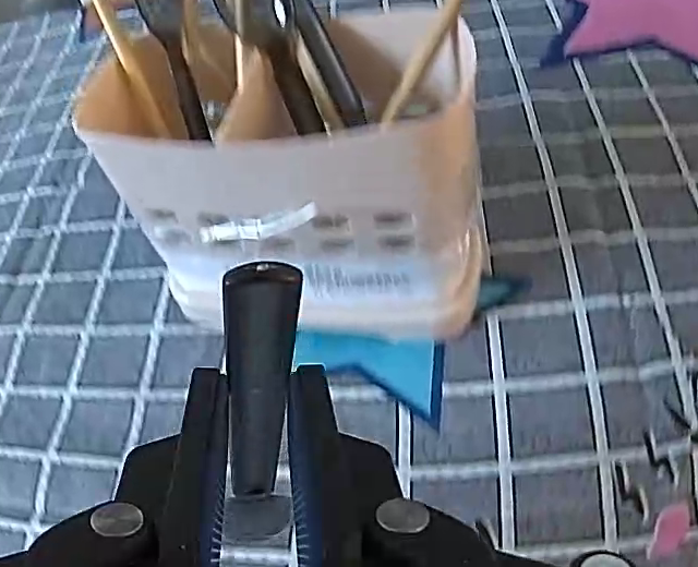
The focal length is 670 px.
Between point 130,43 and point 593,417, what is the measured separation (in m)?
0.265

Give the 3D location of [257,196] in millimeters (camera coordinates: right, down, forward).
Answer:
(-34, -33, 252)

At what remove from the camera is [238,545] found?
268mm

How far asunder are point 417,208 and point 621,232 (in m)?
0.144

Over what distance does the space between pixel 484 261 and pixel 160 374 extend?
6.81 inches

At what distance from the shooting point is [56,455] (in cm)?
30.5

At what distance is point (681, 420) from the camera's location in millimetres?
267

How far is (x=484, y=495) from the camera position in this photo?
26.6 cm

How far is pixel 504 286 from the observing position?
327 mm

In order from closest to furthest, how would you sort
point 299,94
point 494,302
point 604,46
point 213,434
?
point 213,434
point 299,94
point 494,302
point 604,46

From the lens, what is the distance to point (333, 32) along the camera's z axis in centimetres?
27.1

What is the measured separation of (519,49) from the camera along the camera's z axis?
0.437 m

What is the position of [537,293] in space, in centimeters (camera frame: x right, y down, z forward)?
(9.2, 0.6, 32.1)

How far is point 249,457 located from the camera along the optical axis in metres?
0.121

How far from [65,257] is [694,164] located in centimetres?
38.3

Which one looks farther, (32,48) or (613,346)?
(32,48)

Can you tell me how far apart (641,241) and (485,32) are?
0.692 ft

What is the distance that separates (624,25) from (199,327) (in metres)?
0.362

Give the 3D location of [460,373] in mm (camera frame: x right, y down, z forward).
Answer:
(51, 41, 303)

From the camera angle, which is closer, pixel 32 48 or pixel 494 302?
pixel 494 302

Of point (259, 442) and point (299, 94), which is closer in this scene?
point (259, 442)

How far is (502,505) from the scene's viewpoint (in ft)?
0.861

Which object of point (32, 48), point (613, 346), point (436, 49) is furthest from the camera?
point (32, 48)
